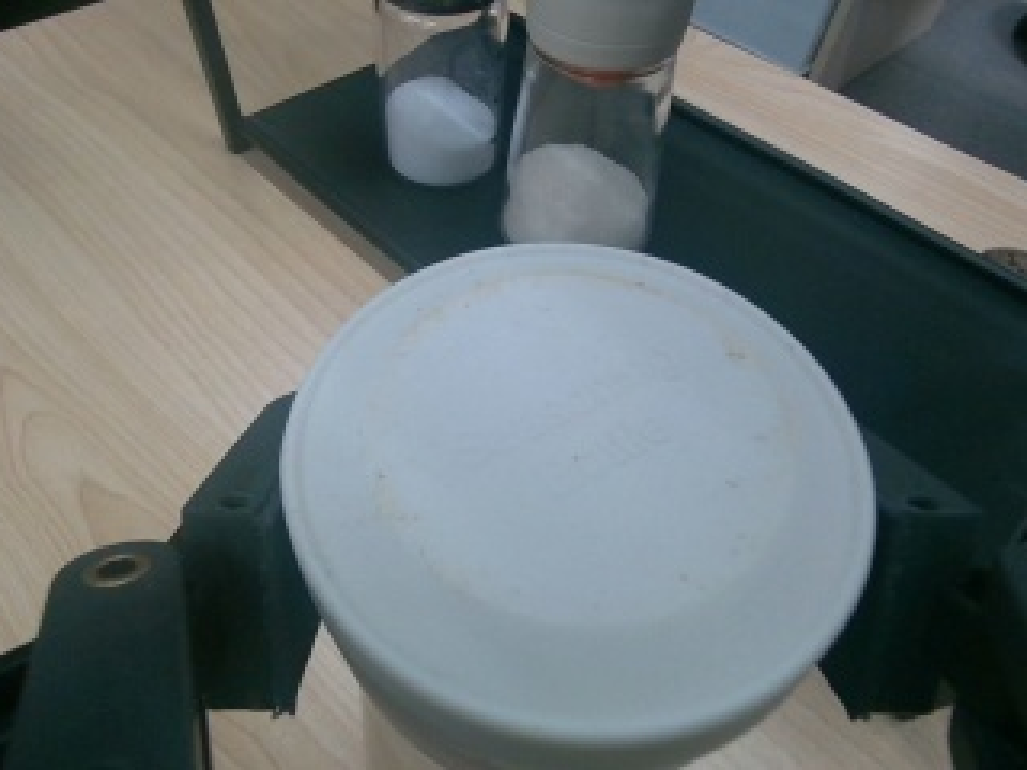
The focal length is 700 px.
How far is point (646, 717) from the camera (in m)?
0.06
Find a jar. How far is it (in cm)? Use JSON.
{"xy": [441, 49], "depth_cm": 35.0}
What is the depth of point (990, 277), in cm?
38.2
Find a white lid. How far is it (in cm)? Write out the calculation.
Pixel: (579, 486)
Edge pixels: (287, 505), (874, 505)
Apparent size = 874 − 287 = 587 px
True size ≈ 6.2 cm
Depth = focal length × true size ÷ apparent size = 700 × 6.2 ÷ 587 = 7.4 cm
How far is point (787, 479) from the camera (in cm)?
7.6
